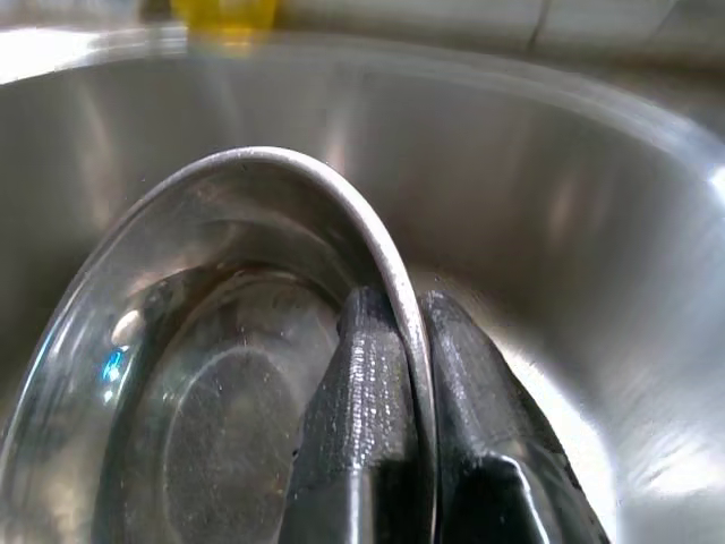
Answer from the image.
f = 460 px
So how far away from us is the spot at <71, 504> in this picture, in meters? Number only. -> 0.151
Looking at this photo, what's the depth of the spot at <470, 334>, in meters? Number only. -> 0.076
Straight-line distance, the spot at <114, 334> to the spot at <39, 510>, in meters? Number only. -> 0.058
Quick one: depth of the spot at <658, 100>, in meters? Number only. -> 0.293
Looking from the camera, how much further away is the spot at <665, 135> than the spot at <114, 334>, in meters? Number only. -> 0.097
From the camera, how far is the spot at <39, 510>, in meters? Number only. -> 0.147
